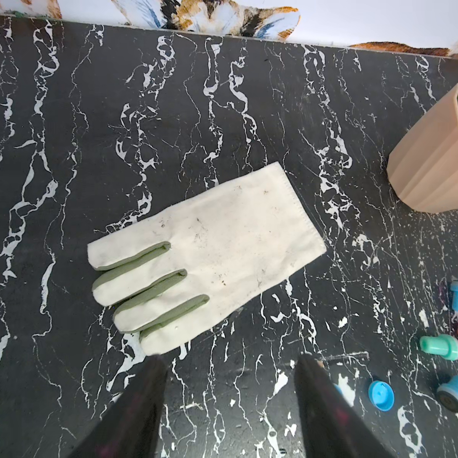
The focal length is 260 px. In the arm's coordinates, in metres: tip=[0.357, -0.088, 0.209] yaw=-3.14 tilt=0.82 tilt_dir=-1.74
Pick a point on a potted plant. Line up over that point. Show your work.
Potted plant: pixel (443, 174)
Spot straight below the gripper: (201, 335)
Gap right in the picture: about 0.259 m
Gap up in the picture: about 0.160 m
Picture right, in the arm's axes = (cos(yaw), sin(yaw)) = (cos(-3.14), sin(-3.14)) = (-1.000, -0.002)
Picture up, in the arm's axes = (-sin(yaw), cos(yaw)) = (0.002, -1.000)
Move = gap right * picture right + gap up * picture up = 0.259 * (-1.000, -0.002) + 0.160 * (0.002, -1.000) = (-0.259, -0.161) m
Target = tip + move = (0.357, -0.088) + (-0.259, -0.161) = (0.098, -0.249) m
Length of the move = sqrt((-0.259)^2 + (-0.161)^2) = 0.305 m
Lined up already (within 0.02 m)? 0.305 >= 0.02, so no
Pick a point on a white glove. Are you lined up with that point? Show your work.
White glove: pixel (191, 261)
Spot straight below the gripper: (201, 335)
Gap right in the picture: about -0.014 m
Gap up in the picture: about 0.073 m
Picture right, in the arm's axes = (cos(yaw), sin(yaw)) = (cos(-3.14), sin(-3.14)) = (-1.000, -0.002)
Picture up, in the arm's axes = (-sin(yaw), cos(yaw)) = (0.002, -1.000)
Move = gap right * picture right + gap up * picture up = -0.014 * (-1.000, -0.002) + 0.073 * (0.002, -1.000) = (0.014, -0.073) m
Target = tip + move = (0.357, -0.088) + (0.014, -0.073) = (0.371, -0.161) m
Length of the move = sqrt(0.014^2 + (-0.073)^2) = 0.074 m
Lined up (within 0.02 m)? 0.074 >= 0.02, so no
